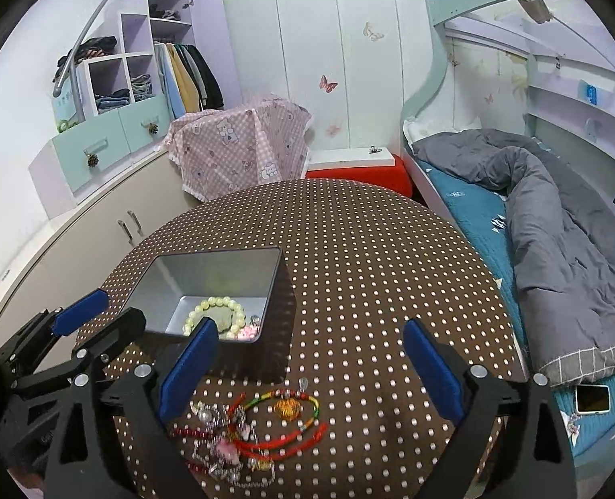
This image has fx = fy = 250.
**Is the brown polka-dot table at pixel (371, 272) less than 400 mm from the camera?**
Yes

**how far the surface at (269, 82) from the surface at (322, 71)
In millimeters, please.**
~364 mm

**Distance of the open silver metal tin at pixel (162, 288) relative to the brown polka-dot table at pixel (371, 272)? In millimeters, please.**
~227 mm

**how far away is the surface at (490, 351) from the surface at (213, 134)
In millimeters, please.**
~1193 mm

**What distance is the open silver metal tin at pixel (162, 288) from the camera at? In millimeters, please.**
~232 mm

